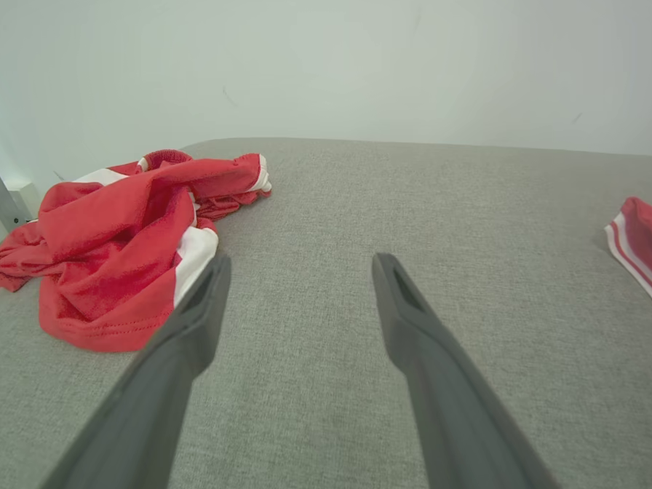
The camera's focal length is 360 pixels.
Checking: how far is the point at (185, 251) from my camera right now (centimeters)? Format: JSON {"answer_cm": 23.6}
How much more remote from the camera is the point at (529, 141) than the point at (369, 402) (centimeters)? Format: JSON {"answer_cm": 41.7}
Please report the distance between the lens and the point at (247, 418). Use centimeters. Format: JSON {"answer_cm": 17.9}
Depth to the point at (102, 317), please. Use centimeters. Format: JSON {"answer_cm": 19.8}
